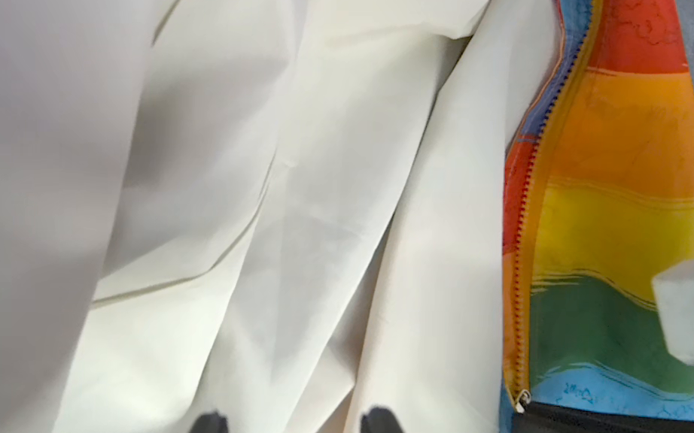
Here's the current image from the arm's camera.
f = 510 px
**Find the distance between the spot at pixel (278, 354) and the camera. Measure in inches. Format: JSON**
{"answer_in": 7.1}

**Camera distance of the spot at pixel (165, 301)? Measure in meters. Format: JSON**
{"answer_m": 0.146}

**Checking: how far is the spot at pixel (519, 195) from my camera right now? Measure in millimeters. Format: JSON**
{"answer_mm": 239}

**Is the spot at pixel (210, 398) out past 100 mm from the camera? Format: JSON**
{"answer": true}

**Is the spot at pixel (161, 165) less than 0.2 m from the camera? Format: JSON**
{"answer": true}

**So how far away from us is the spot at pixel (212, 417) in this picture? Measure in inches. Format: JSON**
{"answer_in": 3.4}

